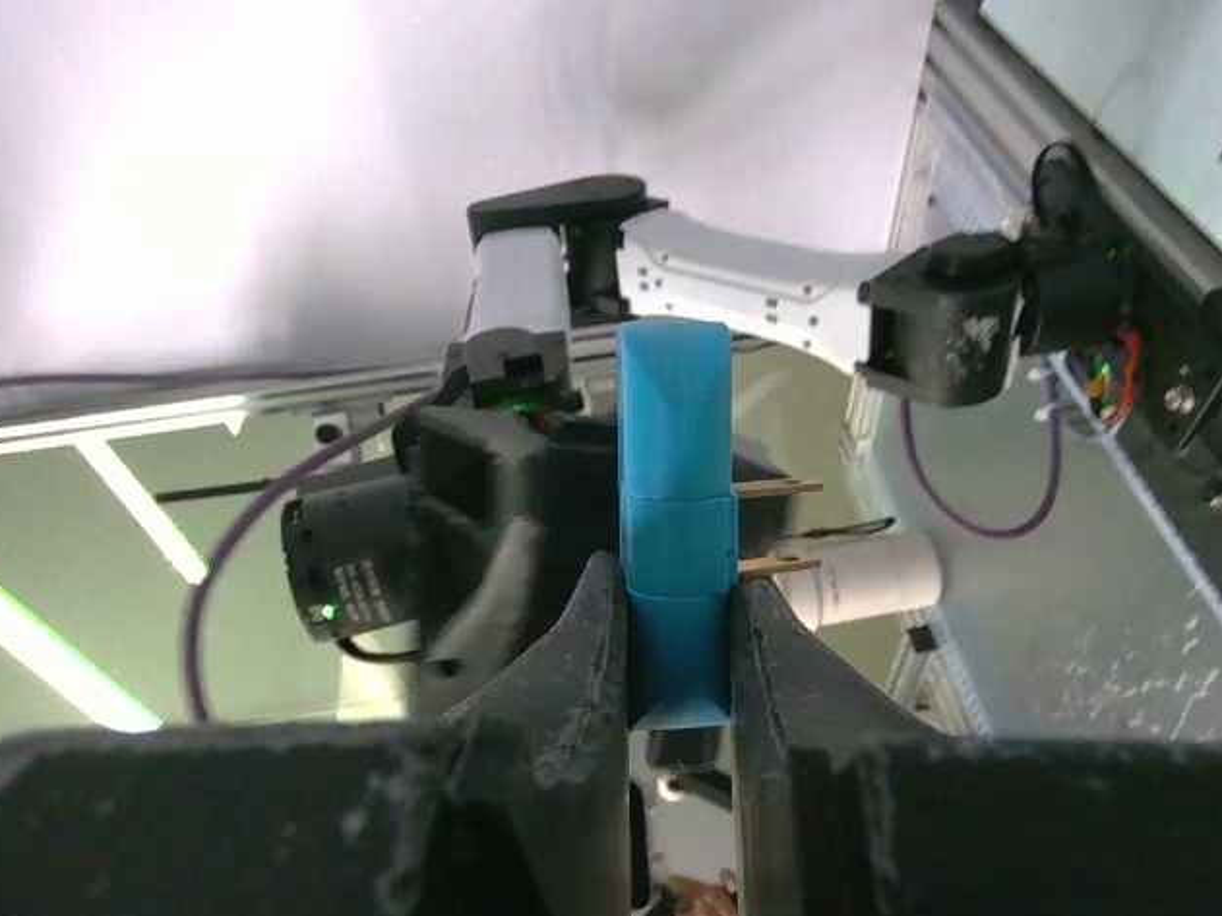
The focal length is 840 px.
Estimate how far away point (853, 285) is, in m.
0.458
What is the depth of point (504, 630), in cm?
20.4
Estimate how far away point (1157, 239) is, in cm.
44.1
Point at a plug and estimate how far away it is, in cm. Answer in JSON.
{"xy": [672, 456], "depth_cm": 11.8}
